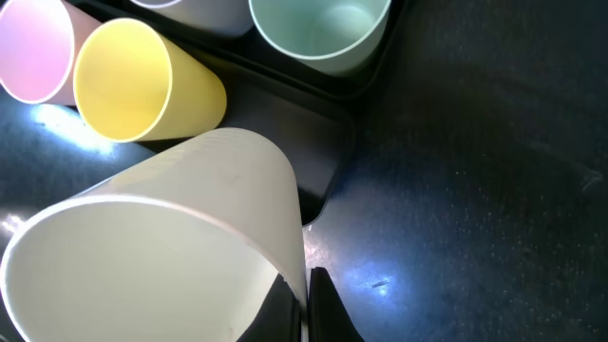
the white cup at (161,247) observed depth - 13.1 centimeters.
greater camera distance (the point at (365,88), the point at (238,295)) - The point at (365,88).
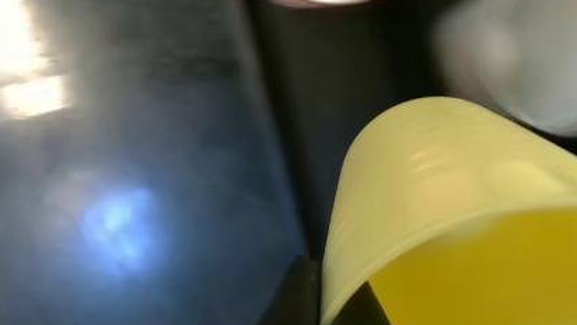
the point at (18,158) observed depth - 24.1 centimeters.
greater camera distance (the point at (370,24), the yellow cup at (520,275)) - The point at (370,24).
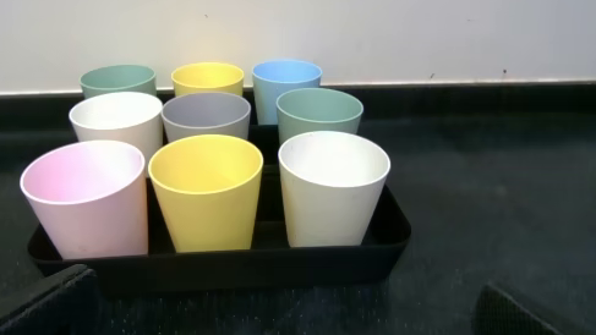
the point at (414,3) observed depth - 46.6 centimeters.
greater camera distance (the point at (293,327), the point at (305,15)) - The point at (305,15).
